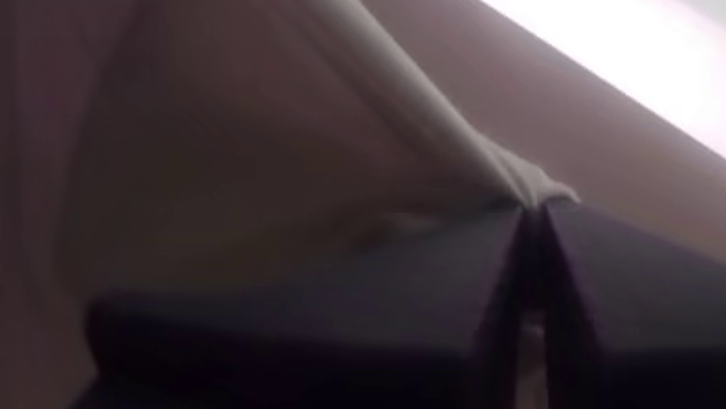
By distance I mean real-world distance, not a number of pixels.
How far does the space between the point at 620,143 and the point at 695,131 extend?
201mm

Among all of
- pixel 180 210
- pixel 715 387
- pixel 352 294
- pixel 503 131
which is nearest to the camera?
pixel 715 387

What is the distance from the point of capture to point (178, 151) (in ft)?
0.680

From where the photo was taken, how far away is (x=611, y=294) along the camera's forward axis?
0.054m

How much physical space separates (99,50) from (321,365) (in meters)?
0.207

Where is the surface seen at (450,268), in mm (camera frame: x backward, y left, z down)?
(-69, -9, 7)

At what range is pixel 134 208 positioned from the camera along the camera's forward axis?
21.5 cm

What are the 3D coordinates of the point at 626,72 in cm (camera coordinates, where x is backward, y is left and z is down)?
(-67.8, -30.6, -15.0)

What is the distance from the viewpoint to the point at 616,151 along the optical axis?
1.634ft

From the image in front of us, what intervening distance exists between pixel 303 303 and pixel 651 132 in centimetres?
52.1

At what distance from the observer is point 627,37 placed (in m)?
0.648

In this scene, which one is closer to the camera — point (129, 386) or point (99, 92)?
point (129, 386)

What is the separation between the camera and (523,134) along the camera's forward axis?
0.516 metres

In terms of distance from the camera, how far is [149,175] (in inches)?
8.34

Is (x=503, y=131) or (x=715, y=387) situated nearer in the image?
(x=715, y=387)

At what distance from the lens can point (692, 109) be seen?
621 mm

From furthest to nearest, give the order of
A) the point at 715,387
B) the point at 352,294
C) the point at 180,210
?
the point at 180,210
the point at 352,294
the point at 715,387

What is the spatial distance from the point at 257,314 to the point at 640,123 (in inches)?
20.88

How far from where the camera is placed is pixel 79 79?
0.220 meters

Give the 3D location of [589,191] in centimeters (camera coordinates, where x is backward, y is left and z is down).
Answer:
(-47.5, -17.7, -0.7)

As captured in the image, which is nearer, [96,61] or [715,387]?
[715,387]

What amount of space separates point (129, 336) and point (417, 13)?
61.3 centimetres

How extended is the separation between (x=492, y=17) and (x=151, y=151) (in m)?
0.480
